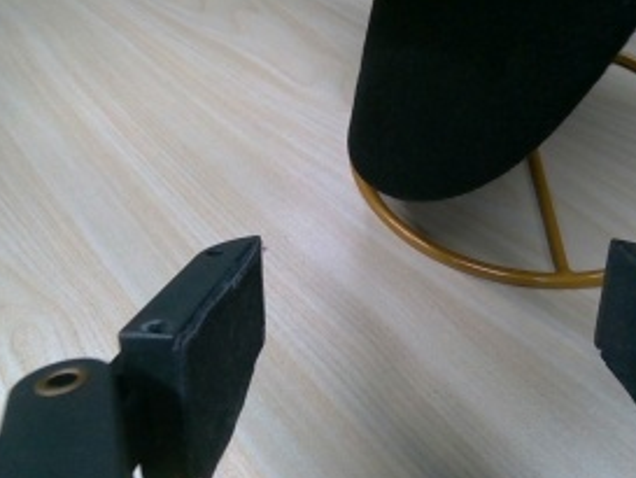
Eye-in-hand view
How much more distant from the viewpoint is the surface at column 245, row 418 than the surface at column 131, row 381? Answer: 93 millimeters
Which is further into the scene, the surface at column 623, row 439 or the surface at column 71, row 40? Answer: the surface at column 71, row 40
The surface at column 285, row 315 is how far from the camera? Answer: 181 millimeters
